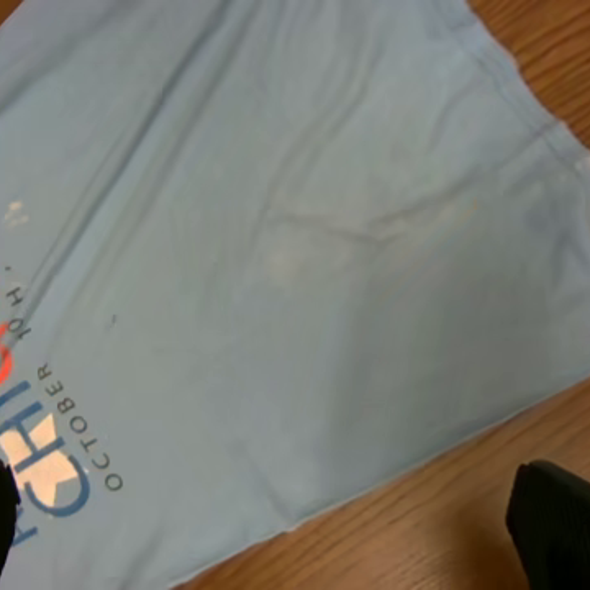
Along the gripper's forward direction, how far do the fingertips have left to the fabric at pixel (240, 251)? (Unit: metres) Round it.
0.30 metres
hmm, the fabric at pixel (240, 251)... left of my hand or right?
left
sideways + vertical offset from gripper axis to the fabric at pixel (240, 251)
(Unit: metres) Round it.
left 0.02 metres, down 0.07 metres
